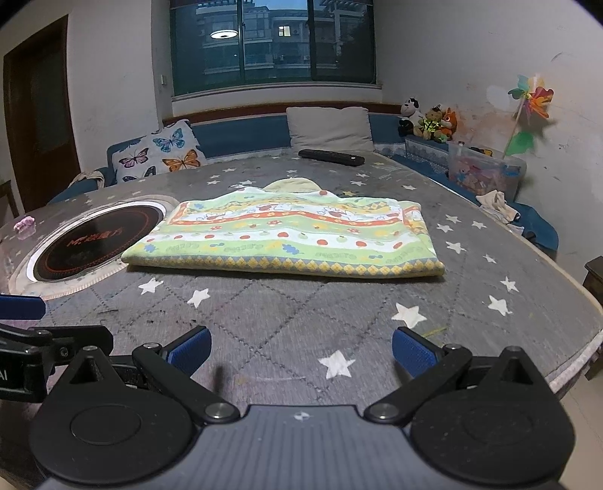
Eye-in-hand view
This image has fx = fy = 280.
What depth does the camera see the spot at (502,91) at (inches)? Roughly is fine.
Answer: About 42 inches.
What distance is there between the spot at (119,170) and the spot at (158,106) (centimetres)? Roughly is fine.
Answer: About 69 centimetres.
